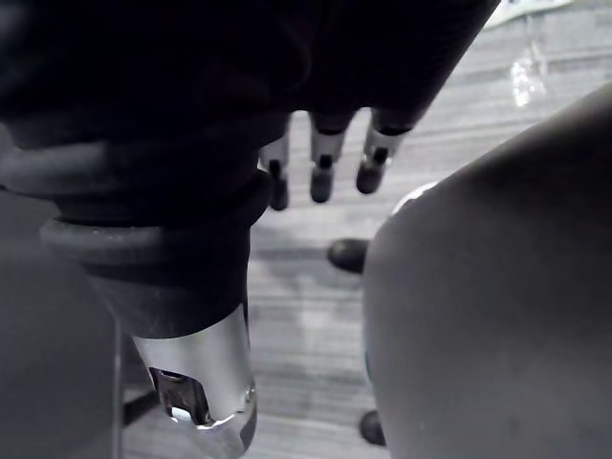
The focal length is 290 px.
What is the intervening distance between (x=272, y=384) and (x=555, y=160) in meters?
0.589

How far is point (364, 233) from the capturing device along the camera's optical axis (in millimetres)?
539

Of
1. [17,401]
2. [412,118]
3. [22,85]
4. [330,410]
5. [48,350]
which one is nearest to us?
[22,85]

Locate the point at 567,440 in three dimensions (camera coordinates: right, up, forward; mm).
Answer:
(105, -77, 109)

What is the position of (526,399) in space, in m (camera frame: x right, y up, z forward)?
(0.103, -0.071, 0.129)

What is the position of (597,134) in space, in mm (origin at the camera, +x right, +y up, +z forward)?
(95, 34, 90)

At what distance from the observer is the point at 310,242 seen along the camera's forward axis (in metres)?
0.566

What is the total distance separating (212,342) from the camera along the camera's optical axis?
6.7cm

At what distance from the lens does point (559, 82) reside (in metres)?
0.463

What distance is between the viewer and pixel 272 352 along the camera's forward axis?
1.901ft

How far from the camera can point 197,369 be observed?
2.64 inches

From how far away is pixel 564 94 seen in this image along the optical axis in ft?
1.512

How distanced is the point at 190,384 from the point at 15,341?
1.180ft

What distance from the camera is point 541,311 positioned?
0.309ft

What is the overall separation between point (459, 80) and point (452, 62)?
544 mm

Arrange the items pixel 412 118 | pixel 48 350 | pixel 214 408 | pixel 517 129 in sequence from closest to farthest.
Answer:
1. pixel 214 408
2. pixel 412 118
3. pixel 48 350
4. pixel 517 129

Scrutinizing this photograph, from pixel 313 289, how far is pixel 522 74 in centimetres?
51.3

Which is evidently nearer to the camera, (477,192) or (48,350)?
(477,192)

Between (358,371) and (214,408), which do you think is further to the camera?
(358,371)

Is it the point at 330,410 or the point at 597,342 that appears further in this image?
the point at 330,410

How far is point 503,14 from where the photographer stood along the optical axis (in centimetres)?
47.4

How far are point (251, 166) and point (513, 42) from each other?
2.124 ft

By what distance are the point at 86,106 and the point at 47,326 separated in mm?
404
